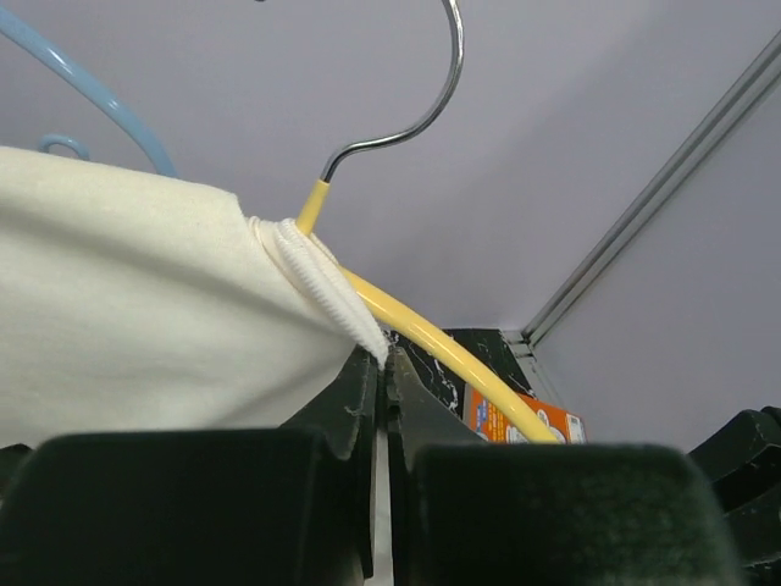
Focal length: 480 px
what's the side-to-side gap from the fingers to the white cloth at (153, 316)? 0.079 m left
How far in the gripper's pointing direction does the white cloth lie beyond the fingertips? 0.016 m
